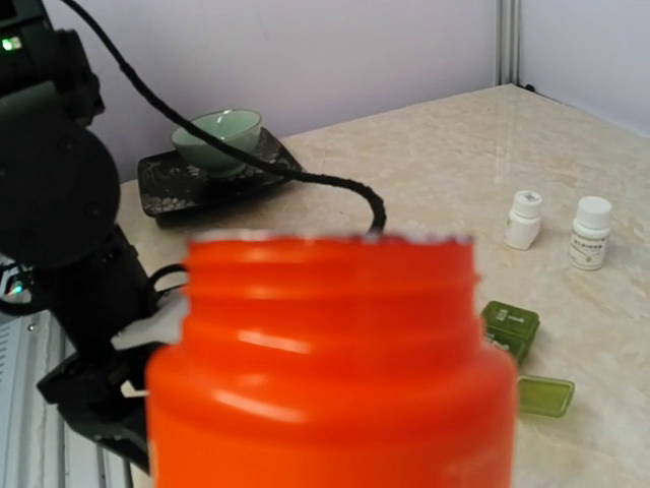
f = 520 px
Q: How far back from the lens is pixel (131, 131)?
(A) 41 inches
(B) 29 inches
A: (B) 29 inches
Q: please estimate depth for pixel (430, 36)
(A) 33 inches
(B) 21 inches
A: (A) 33 inches
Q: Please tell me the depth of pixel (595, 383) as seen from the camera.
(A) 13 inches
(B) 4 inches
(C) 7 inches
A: (A) 13 inches
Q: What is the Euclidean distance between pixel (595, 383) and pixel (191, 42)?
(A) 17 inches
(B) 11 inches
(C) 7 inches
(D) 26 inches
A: (D) 26 inches
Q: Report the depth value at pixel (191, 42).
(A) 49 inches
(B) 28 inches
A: (B) 28 inches
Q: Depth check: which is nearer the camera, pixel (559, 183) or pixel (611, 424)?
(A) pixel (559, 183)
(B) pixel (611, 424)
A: (B) pixel (611, 424)
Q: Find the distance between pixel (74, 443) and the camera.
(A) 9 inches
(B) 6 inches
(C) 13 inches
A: (C) 13 inches
